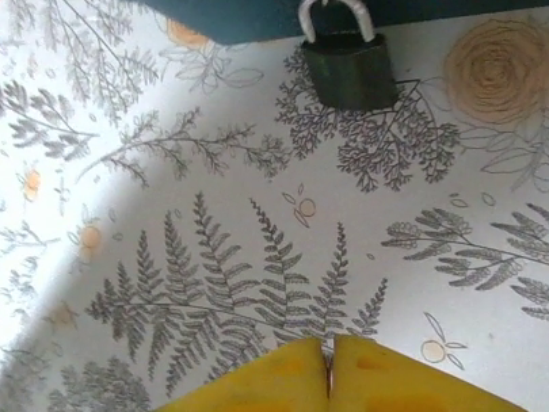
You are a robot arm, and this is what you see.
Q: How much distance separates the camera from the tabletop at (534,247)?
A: 17.4 cm
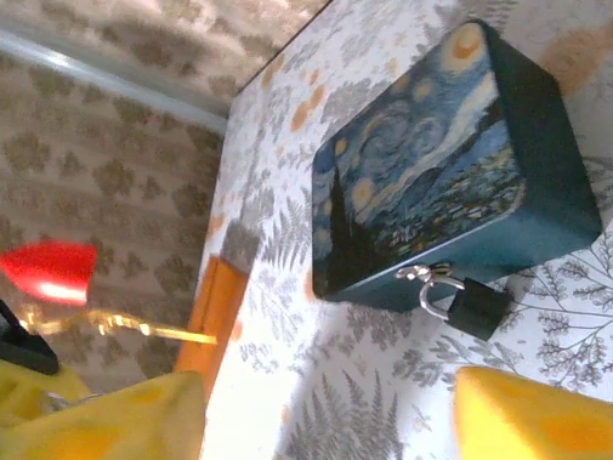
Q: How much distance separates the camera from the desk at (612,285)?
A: 23.8 cm
